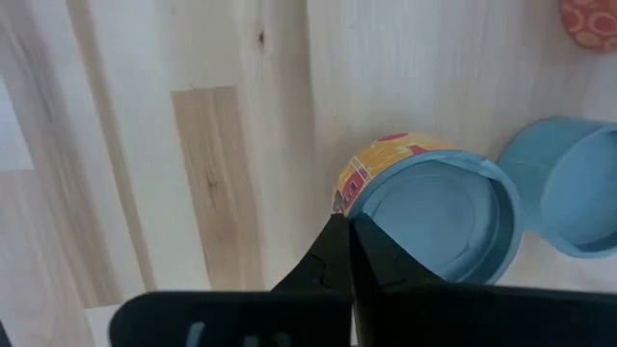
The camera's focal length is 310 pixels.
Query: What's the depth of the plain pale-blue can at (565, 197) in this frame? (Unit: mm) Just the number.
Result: 150
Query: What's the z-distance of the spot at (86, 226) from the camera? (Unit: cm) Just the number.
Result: 19.9
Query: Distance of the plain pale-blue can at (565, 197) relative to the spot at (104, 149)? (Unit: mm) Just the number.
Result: 249
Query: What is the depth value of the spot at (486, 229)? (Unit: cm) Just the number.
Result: 13.2
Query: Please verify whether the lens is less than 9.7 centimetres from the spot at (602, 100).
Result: No.
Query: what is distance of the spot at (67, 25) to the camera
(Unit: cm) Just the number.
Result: 16.7
